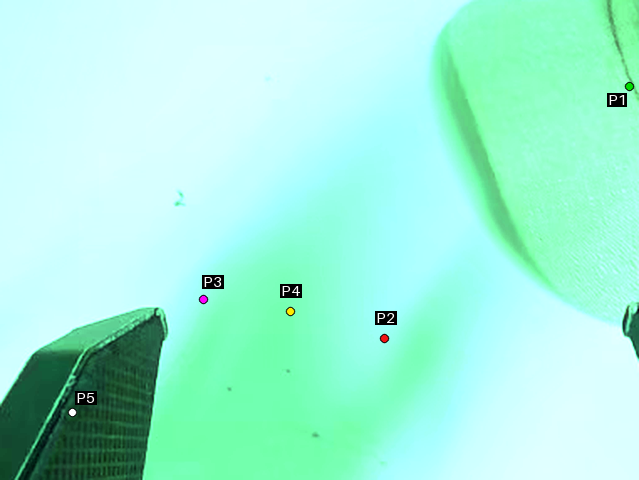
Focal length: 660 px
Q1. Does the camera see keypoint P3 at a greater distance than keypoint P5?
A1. Yes.

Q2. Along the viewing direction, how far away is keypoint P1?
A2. About 7.6 in.

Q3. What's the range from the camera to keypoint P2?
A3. About 8.1 in.

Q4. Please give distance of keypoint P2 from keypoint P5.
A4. About 5.8 in.

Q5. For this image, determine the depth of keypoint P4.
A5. About 8.1 in.

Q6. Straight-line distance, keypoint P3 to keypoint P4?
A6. About 1.1 in.

